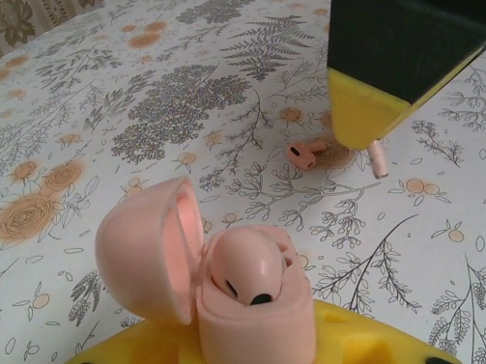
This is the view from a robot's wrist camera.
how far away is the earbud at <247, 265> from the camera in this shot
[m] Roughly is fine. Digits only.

0.06

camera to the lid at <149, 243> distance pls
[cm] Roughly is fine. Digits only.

6

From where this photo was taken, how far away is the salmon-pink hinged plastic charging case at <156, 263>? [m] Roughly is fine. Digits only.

0.06

